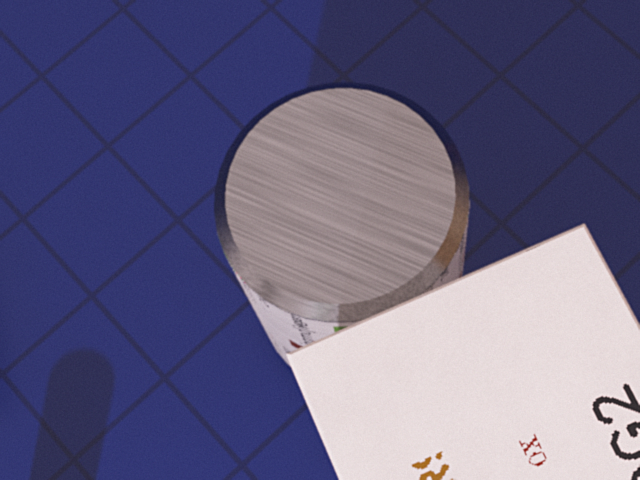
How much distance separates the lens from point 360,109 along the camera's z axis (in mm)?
336

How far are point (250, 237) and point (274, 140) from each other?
3.0cm

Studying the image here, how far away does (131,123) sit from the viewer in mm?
463

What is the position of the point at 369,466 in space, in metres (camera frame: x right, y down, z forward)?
(0.010, 0.047, 0.236)

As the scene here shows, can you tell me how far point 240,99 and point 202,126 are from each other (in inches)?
0.74

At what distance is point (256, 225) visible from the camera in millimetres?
327

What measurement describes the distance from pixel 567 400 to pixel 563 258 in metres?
0.031

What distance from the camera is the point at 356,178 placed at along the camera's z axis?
32.9 centimetres

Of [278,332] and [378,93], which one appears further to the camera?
[278,332]

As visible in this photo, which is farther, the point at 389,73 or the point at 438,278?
the point at 389,73

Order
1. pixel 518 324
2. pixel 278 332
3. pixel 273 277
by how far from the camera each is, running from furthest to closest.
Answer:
1. pixel 278 332
2. pixel 273 277
3. pixel 518 324

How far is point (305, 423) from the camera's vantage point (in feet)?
1.372

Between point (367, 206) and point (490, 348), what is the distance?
93 mm

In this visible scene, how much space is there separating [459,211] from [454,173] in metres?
0.011

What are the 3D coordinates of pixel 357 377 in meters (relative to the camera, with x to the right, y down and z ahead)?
(0.008, 0.029, 0.242)

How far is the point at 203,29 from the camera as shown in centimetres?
47.4

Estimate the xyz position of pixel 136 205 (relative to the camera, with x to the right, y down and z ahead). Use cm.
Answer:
(-7.2, -1.4, 45.2)

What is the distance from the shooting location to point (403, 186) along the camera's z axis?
1.072ft

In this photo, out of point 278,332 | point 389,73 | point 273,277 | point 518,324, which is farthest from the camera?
point 389,73

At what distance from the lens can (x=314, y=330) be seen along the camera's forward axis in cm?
33.3

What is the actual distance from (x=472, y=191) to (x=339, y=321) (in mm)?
139

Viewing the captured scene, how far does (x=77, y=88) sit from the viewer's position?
18.53 inches
